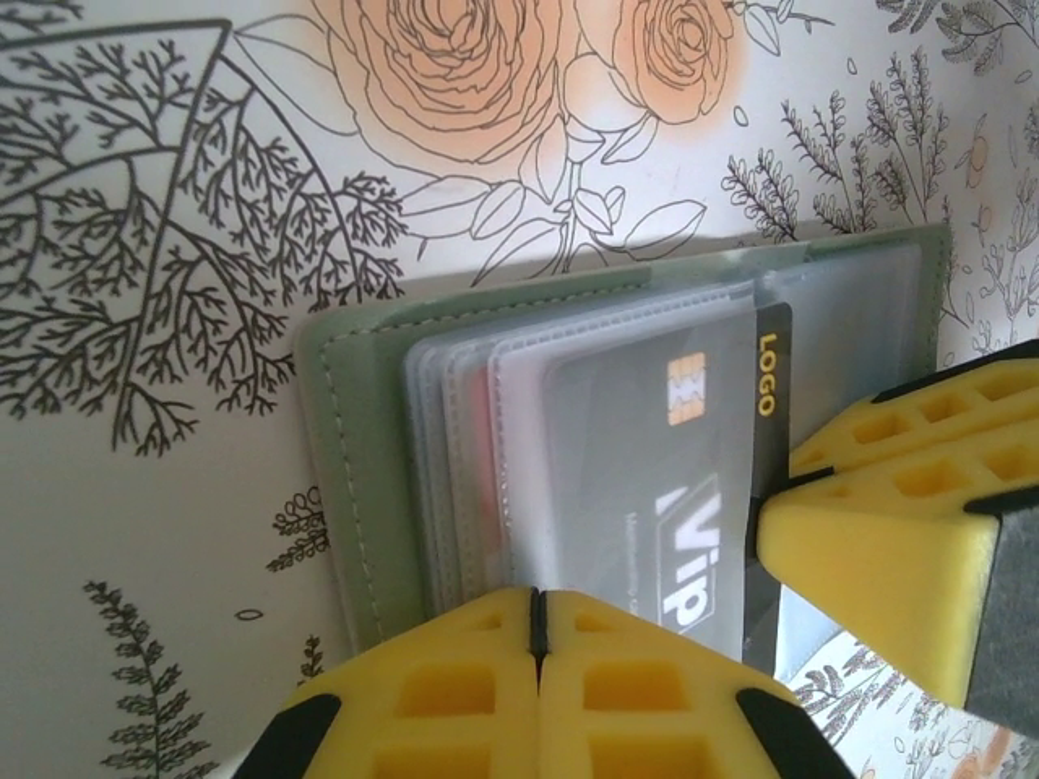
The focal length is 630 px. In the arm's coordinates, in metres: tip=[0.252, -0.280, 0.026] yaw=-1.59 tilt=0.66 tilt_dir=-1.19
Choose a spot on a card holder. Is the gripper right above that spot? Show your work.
Card holder: pixel (348, 471)
Where the gripper would land: (491, 587)
Error right in the image ≈ -0.022 m
Error up in the image ≈ 0.026 m
Image right, in the arm's axes = (cos(yaw), sin(yaw)) = (cos(-1.59), sin(-1.59)) = (-0.019, -1.000)
Image up, in the arm's axes = (-sin(yaw), cos(yaw)) = (1.000, -0.019)
Move = error right × image right + error up × image up = -0.022 × (-0.019, -1.000) + 0.026 × (1.000, -0.019) = (0.026, 0.022) m
Goal = tip + move = (0.252, -0.280) + (0.026, 0.022) = (0.278, -0.258) m
Length of the move = √(0.026² + 0.022²) = 0.034 m
Lined up (within 0.02 m)? 0.034 ≥ 0.02, so no
